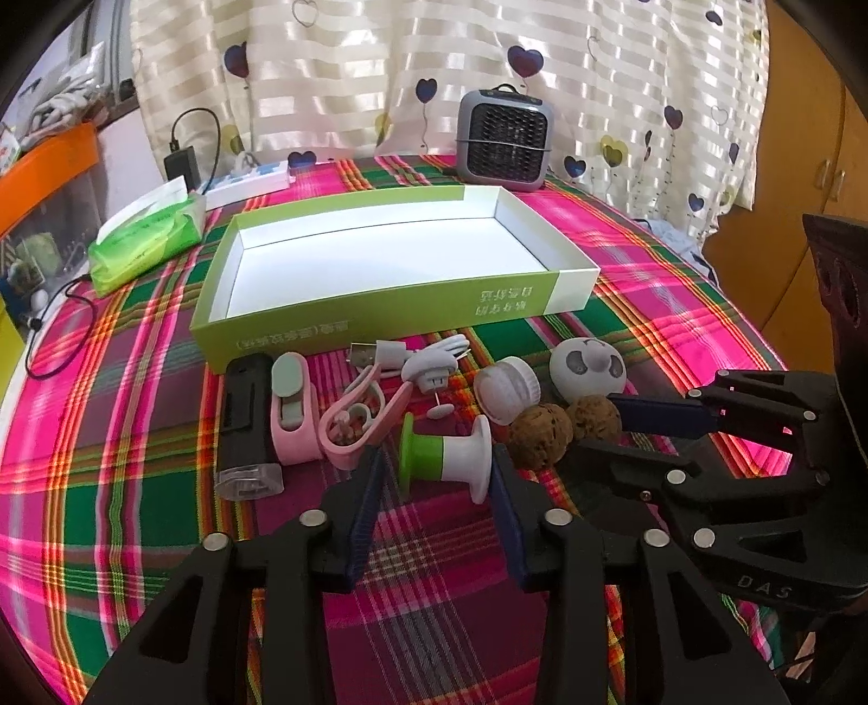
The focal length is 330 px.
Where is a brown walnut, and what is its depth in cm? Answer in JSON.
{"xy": [594, 418], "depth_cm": 12.6}
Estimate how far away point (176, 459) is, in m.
0.122
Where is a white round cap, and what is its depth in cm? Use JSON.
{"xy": [508, 391], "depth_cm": 13.6}
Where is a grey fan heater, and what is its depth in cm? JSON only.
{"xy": [505, 141], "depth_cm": 32.8}
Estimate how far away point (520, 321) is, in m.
0.201
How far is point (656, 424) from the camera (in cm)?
12.7
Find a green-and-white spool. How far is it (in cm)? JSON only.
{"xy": [445, 459], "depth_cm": 11.2}
